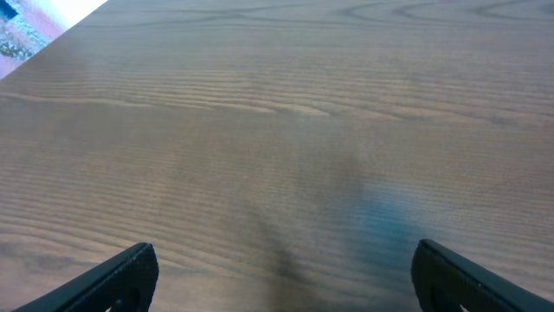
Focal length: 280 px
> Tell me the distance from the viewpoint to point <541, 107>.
11.1in
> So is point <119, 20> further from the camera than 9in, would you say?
yes
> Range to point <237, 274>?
8.2in
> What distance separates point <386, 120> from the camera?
11.5in
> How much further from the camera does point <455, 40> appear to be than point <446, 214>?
6.0in
